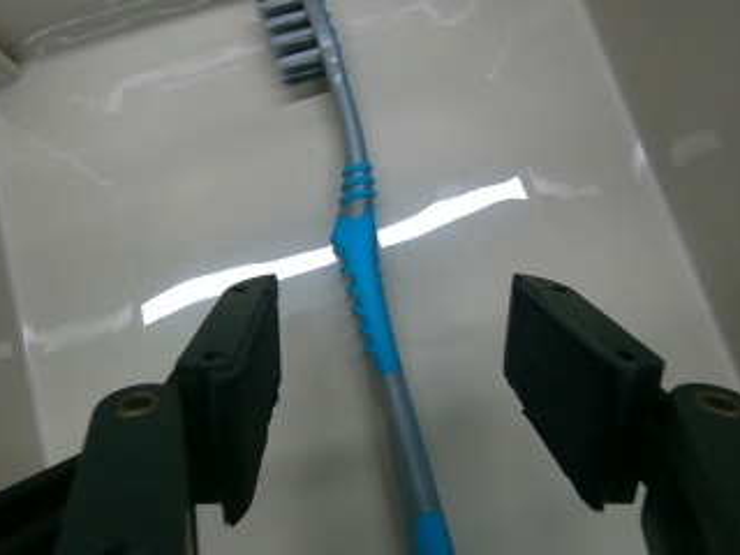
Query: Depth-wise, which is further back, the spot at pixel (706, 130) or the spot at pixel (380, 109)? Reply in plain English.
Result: I'd go with the spot at pixel (380, 109).
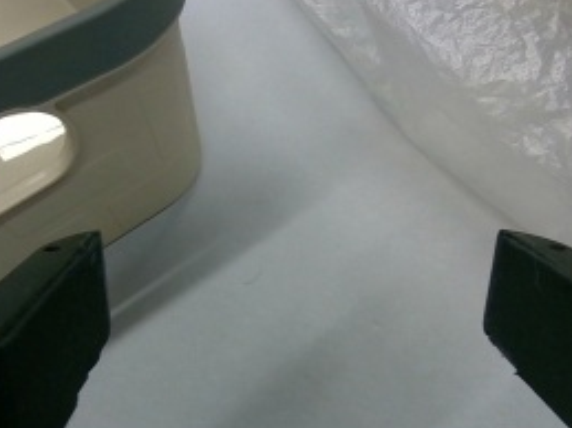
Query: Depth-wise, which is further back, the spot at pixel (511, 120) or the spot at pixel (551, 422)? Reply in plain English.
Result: I'd go with the spot at pixel (511, 120).
